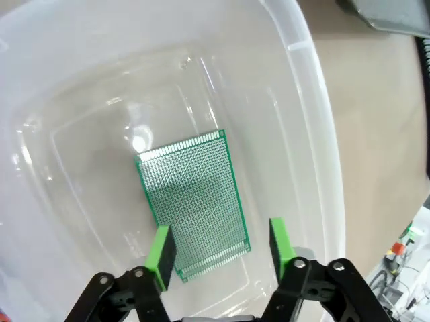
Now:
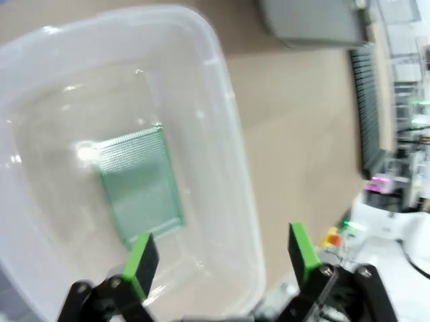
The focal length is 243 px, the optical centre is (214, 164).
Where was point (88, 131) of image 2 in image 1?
[128, 138]
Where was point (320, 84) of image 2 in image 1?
[396, 77]
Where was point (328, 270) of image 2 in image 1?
on the gripper
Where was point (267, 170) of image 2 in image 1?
[344, 179]
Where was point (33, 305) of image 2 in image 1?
out of view
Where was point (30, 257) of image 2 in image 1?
[61, 284]
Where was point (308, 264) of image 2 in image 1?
on the gripper
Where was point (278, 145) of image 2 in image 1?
[356, 150]
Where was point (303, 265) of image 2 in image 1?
on the gripper
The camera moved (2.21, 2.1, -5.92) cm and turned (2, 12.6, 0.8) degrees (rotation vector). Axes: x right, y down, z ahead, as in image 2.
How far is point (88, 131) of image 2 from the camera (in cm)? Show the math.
Same point in image 1: (128, 138)
Lens distortion: too large to triangulate
Depth ≈ 22.9 cm
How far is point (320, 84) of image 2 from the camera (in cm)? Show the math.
Same point in image 1: (396, 77)
Lens distortion: too large to triangulate
Depth ≈ 45.2 cm
